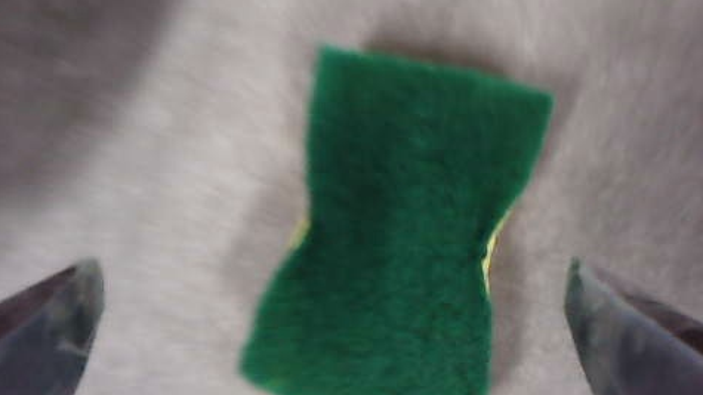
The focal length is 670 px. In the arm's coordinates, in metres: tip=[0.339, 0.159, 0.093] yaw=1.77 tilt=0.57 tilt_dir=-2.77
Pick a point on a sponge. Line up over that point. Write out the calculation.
Sponge: at (370, 335)
Going straight down, the gripper lands at: (354, 275)
Error right in the image ≈ 0.004 m
Error up in the image ≈ -0.015 m
Image right, in the arm's axes = (cos(yaw), sin(yaw)) = (cos(1.77), sin(1.77)) = (-0.198, 0.980)
Image up, in the arm's axes = (-sin(yaw), cos(yaw)) = (-0.980, -0.198)
Move = error right * image right + error up * image up = 0.004 * (-0.198, 0.980) + (-0.015) * (-0.980, -0.198) = (0.014, 0.007) m
New position = tip + move = (0.339, 0.159) + (0.014, 0.007) = (0.353, 0.166) m
Length of the move = sqrt(0.014^2 + 0.007^2) = 0.016 m
Lined up to begin with (within 0.02 m)? 0.016 < 0.02, so yes
